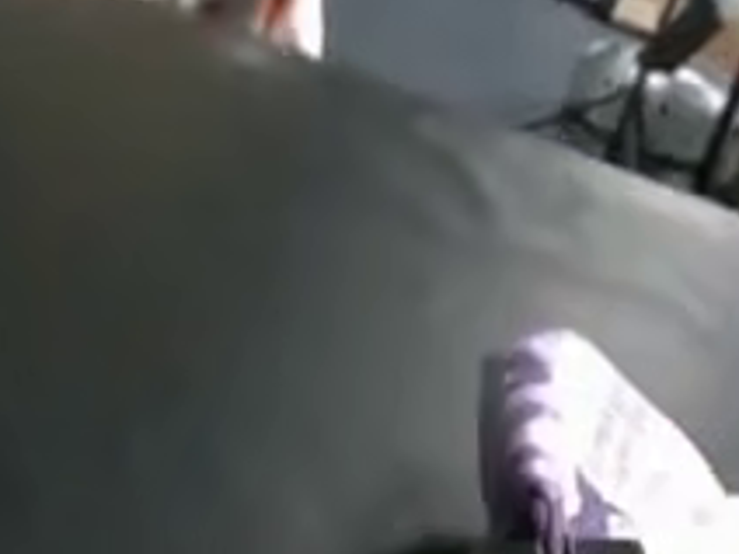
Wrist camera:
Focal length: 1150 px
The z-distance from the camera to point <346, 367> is 34.2 cm.
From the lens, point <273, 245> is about 40.0 cm away.
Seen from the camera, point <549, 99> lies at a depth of 403.9 cm.
